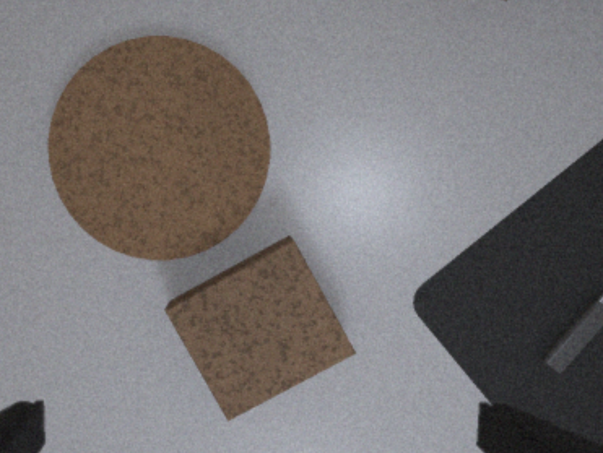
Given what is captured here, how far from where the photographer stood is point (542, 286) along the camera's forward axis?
0.857 ft

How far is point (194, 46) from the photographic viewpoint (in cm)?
22.9

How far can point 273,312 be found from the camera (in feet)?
0.740

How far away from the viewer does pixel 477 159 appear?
25.3 centimetres

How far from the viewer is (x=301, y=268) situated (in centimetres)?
22.6

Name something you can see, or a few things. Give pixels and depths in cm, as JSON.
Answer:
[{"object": "plug", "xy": [581, 332], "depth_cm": 25.9}, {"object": "box", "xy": [259, 328], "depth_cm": 22.5}, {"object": "coaster", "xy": [158, 148], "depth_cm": 23.0}]

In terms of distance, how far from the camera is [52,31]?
224 millimetres

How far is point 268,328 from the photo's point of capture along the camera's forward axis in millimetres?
226
